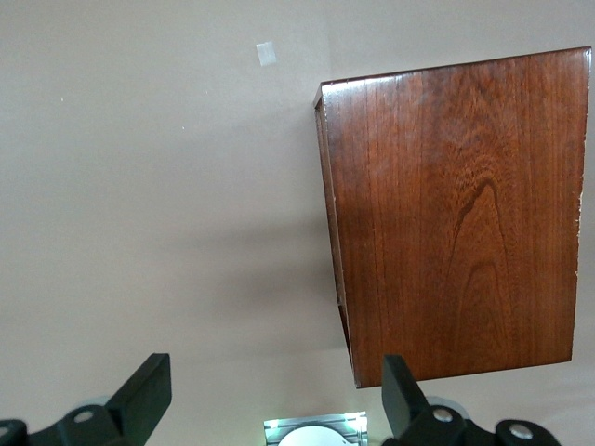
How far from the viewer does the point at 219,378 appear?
653mm

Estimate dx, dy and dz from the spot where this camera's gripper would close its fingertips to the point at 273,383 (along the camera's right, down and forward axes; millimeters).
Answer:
(-38, 224, 492)

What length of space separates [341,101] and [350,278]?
7.10 inches

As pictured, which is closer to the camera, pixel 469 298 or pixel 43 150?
pixel 469 298

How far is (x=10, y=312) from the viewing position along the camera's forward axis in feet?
2.023

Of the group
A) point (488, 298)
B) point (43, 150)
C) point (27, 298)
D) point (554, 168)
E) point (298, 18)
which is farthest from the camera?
point (27, 298)

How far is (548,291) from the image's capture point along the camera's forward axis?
15.52 inches

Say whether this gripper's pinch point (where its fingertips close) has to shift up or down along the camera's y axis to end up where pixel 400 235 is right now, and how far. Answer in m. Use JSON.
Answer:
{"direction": "up", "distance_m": 0.053}

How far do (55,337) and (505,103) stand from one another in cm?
75.9

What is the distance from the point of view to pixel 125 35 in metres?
0.514

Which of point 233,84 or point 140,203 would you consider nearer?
point 233,84

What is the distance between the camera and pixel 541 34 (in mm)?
522

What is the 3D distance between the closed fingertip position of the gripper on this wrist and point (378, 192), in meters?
0.239

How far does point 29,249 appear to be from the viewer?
1.934 feet

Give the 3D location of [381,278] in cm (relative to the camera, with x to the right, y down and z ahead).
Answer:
(8.7, 5.5, 38.7)

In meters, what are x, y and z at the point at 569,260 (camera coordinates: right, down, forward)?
(0.291, 0.036, 0.386)

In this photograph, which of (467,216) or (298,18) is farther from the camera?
(298,18)

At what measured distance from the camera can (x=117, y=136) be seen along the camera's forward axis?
54.8 centimetres

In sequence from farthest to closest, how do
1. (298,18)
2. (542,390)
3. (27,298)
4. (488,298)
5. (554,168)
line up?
(542,390) → (27,298) → (298,18) → (488,298) → (554,168)

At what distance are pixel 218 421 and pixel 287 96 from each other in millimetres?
596

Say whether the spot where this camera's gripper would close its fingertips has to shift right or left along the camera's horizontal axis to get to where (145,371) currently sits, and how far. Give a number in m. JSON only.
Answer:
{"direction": "left", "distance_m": 0.048}

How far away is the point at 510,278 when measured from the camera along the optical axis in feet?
1.277

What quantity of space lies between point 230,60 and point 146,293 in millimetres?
399

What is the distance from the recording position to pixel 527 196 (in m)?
0.367

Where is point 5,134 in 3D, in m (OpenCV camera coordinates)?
(-0.450, -0.142, 0.545)

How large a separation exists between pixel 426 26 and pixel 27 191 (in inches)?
26.01

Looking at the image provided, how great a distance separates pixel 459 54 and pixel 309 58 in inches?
8.75
